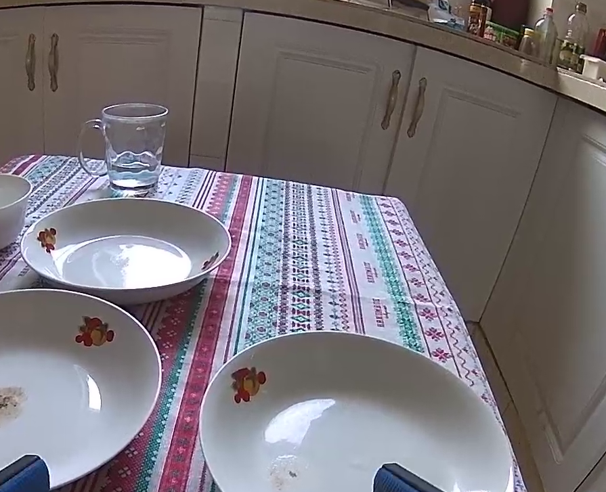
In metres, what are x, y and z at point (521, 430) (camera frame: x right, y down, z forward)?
(0.513, 0.387, 1.020)

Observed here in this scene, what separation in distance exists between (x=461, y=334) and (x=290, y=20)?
842mm

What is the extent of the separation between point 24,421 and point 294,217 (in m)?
0.397

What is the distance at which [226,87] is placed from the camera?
109.5 cm

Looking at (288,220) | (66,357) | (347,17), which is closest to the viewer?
(66,357)

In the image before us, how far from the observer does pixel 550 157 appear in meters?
1.116

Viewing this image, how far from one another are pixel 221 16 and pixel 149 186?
0.609 m

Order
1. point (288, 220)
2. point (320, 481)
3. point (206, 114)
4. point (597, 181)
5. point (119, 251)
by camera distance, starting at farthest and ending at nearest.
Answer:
point (206, 114), point (597, 181), point (288, 220), point (119, 251), point (320, 481)

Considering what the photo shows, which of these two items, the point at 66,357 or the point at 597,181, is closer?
the point at 66,357

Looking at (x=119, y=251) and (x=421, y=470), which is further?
(x=119, y=251)

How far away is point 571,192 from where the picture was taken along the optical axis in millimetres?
1010

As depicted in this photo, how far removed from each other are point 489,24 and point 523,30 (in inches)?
4.10

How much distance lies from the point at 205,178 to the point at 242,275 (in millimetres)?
248

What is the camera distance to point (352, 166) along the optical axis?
3.892ft

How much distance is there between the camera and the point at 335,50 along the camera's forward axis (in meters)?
1.064

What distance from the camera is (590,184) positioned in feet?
3.088

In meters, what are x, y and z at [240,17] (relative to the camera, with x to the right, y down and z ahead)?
(-0.114, -0.505, 1.024)

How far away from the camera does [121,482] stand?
8.95 inches

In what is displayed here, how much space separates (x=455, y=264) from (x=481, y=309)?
175mm

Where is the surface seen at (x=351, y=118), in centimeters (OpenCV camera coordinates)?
(11.5, -29.3, 113.5)

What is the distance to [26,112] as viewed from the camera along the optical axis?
1.081 metres

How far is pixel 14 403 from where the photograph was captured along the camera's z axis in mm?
254
